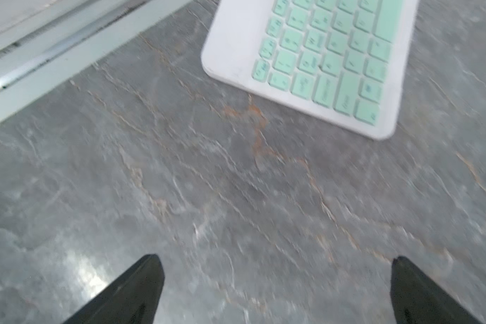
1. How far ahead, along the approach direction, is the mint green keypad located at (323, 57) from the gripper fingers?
Around 13.2 centimeters
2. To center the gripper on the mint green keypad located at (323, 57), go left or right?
Right
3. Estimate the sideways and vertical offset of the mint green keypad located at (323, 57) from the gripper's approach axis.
4.0 centimeters right and 5.5 centimeters up
